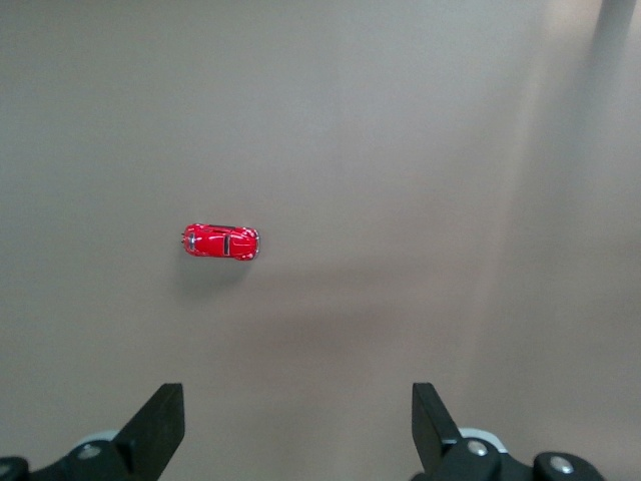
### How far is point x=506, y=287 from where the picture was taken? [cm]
around 58.9 cm

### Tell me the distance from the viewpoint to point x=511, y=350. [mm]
around 605 mm

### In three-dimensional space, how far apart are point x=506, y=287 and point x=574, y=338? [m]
around 0.141 m

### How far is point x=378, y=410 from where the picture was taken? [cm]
around 62.0 cm

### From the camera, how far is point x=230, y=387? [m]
around 0.615 m

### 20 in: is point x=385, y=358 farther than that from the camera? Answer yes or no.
yes

